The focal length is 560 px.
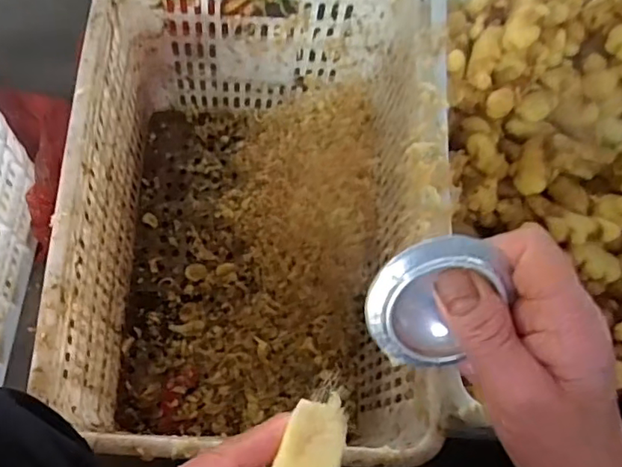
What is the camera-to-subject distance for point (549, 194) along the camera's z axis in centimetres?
67.6

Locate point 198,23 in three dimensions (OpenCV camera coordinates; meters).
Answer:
(-0.140, -0.255, 0.693)

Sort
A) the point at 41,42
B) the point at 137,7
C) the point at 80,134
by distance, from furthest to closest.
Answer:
the point at 41,42 → the point at 137,7 → the point at 80,134

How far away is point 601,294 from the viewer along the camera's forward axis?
662mm

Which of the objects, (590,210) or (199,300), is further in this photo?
(199,300)

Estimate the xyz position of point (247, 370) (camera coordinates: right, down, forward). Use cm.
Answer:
(-8.5, 18.3, 72.6)

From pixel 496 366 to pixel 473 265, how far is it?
0.04 meters

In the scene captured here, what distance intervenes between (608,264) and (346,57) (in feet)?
1.28

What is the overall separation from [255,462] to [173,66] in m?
0.65

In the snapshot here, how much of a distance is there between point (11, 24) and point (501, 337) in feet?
3.21

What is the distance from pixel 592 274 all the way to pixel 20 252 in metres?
0.70

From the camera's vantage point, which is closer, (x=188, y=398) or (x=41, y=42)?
(x=188, y=398)

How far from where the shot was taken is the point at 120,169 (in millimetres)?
703

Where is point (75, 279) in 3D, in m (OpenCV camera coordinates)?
(-0.230, 0.045, 0.518)

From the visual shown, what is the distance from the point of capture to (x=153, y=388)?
2.325 feet

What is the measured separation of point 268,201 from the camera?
80.4cm

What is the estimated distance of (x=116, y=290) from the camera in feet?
2.27

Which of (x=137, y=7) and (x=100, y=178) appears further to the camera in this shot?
(x=137, y=7)

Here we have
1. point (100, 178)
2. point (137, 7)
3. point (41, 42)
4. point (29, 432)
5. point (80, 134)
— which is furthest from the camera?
point (41, 42)

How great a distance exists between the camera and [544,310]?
0.767 feet

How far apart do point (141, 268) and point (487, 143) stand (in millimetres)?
467

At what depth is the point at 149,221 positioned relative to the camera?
0.78 m

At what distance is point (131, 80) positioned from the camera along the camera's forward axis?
0.73m
